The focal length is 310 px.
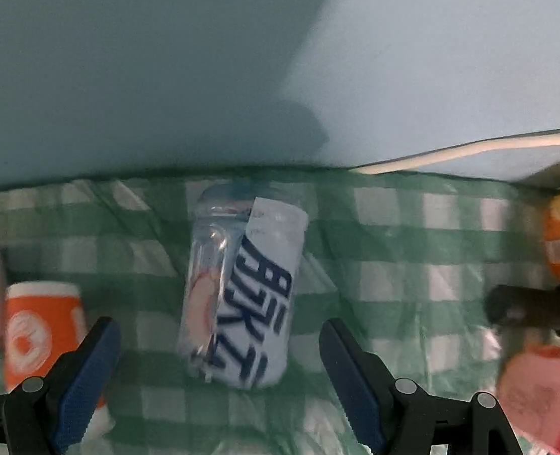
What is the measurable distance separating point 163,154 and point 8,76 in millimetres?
120

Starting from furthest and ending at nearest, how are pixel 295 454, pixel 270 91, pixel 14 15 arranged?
pixel 295 454 → pixel 270 91 → pixel 14 15

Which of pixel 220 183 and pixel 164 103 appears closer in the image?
pixel 164 103

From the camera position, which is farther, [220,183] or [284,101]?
[220,183]

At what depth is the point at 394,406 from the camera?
0.237 feet

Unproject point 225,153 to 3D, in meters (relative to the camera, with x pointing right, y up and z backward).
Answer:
(-0.036, 0.050, -0.204)

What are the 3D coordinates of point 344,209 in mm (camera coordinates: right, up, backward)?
(48, 13, -229)

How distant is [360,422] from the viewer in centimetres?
7.7

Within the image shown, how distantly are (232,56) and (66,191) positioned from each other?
7.73 inches

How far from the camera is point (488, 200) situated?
242 mm

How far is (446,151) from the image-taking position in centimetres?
19.1

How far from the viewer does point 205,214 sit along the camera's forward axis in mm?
165

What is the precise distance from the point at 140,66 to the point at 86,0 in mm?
42

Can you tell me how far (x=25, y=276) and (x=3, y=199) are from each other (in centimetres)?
8.3

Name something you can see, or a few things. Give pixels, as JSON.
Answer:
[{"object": "white cable", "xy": [485, 146]}]

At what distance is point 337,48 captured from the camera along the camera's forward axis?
4.15 inches

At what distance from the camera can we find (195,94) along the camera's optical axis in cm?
13.4

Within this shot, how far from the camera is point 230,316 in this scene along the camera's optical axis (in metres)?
0.149
